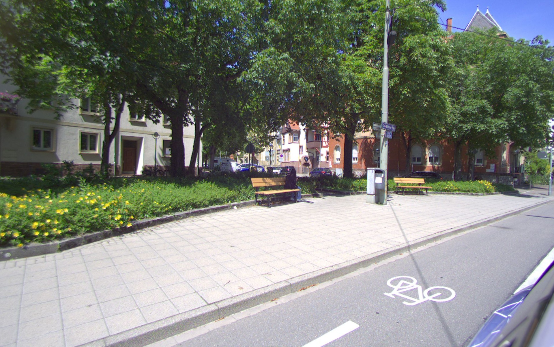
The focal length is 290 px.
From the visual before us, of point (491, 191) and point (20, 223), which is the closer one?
point (20, 223)

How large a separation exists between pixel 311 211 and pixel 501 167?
35.4 meters

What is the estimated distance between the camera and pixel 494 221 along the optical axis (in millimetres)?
8725

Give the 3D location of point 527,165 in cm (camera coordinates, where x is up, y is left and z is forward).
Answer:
(48, -2965, 3339)

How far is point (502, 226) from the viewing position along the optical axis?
25.9 feet

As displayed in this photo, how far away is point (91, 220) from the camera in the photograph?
4687 mm

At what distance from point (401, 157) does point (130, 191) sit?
115 feet

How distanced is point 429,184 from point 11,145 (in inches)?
1058

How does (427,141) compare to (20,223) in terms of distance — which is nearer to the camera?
(20,223)

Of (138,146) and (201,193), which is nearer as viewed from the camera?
(201,193)

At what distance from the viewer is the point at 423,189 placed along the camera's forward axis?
16.0 meters

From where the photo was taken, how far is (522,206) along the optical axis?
1236 centimetres

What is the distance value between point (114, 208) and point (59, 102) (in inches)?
689

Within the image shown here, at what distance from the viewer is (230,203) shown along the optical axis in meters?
8.12

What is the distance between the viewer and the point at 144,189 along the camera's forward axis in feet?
22.4

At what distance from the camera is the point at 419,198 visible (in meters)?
13.0

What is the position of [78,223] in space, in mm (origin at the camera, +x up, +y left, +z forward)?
(-818, 3145, 4616)

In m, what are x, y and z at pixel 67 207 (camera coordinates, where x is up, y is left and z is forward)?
(-0.59, 3.38, 4.70)

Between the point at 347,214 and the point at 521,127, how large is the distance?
16.4m

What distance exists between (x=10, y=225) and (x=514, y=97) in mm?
24122

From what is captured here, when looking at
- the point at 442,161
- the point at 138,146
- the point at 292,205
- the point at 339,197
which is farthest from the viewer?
the point at 442,161

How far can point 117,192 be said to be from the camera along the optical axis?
20.4ft

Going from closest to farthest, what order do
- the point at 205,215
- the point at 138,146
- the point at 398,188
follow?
1. the point at 205,215
2. the point at 398,188
3. the point at 138,146
